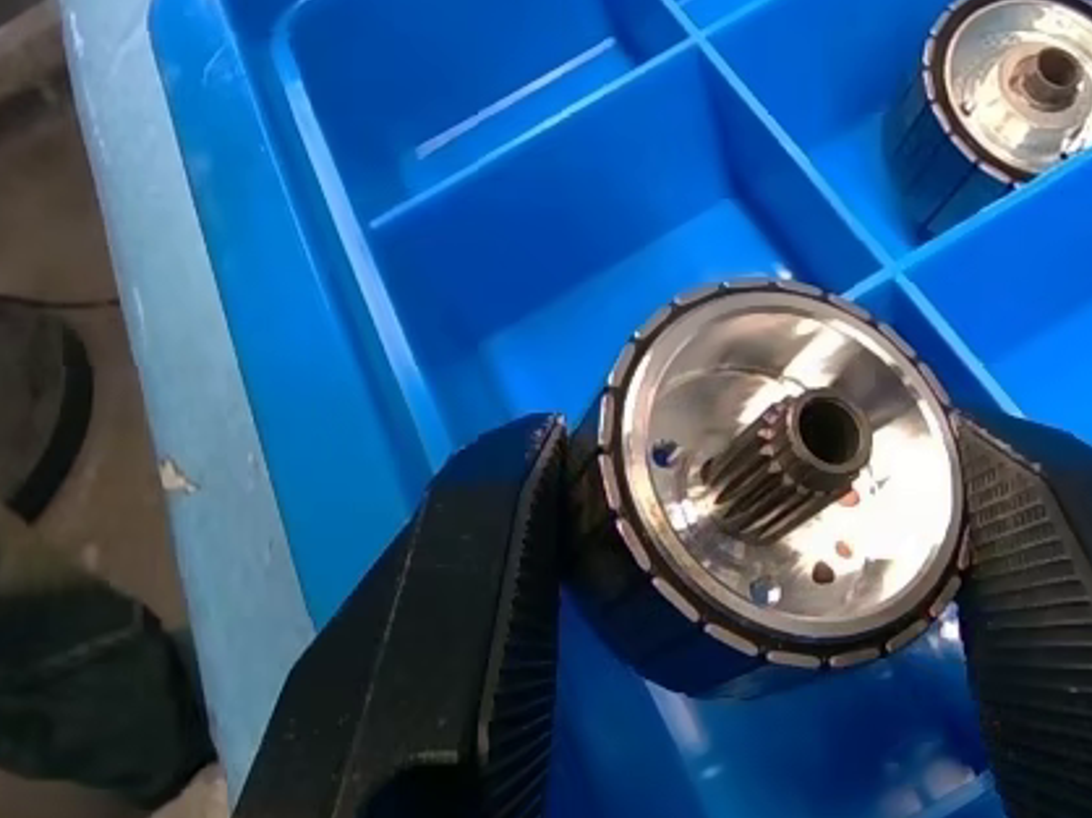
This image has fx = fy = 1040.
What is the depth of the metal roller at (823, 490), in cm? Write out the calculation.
True span ≈ 3.4 cm
Endpoints: (576, 490), (960, 490)
Span in the image = 960 - 576 = 384 px
Depth = focal length * true span / span in the image = 1040 * 3.4 / 384 = 9.2 cm
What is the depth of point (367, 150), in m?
0.188
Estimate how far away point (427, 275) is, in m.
0.156
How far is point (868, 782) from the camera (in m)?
0.122
